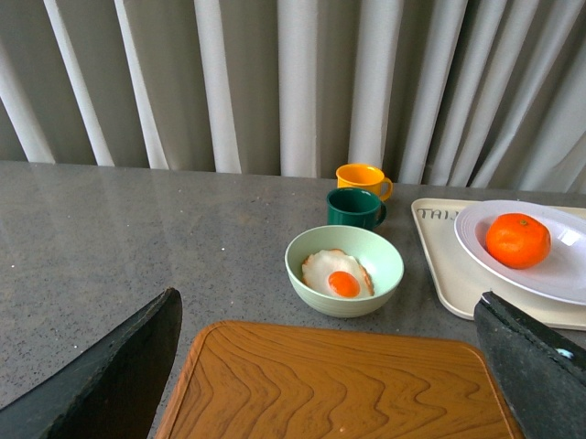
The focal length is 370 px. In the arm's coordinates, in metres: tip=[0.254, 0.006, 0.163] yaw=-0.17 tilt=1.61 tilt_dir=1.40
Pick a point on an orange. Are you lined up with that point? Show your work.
Orange: pixel (517, 240)
Where the gripper would land, going straight down: below the image
Gap right in the image ≈ 0.279 m
Gap up in the image ≈ 0.313 m
Image right, in the arm's axes = (cos(yaw), sin(yaw)) = (cos(-0.17), sin(-0.17)) = (0.986, -0.169)
Image up, in the arm's axes = (-sin(yaw), cos(yaw)) = (0.169, 0.986)
Move = gap right · image right + gap up · image up = 0.279 · (0.986, -0.169) + 0.313 · (0.169, 0.986) = (0.328, 0.261) m
New position = tip + move = (0.254, 0.006) + (0.328, 0.261) = (0.582, 0.267) m
Length of the move = √(0.328² + 0.261²) = 0.419 m
Lined up (within 0.02 m)? 0.419 ≥ 0.02, so no
